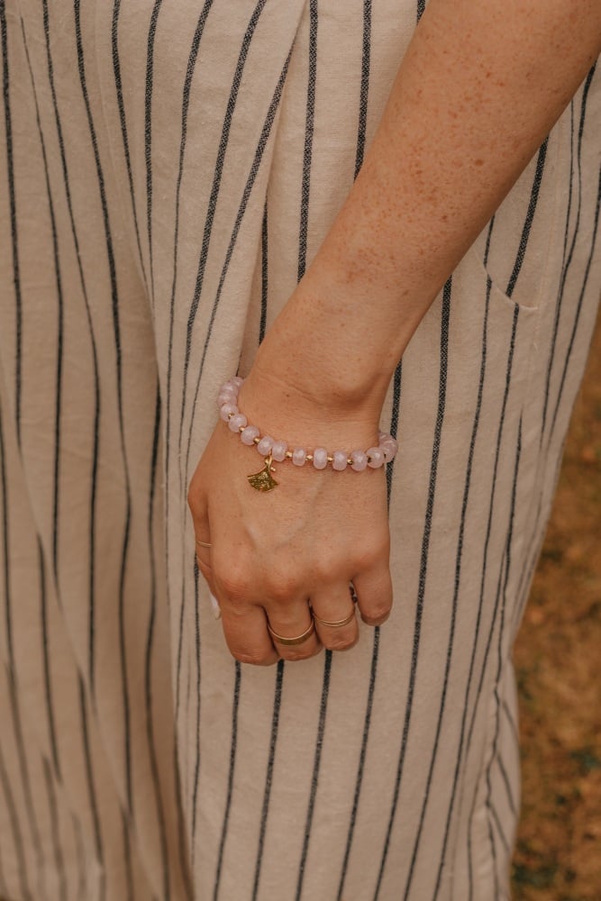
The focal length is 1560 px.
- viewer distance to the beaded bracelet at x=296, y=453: 23.7 inches.
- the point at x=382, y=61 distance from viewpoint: 23.0 inches.
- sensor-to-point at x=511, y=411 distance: 26.0 inches.
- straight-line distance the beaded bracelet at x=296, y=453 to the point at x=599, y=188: 7.1 inches.
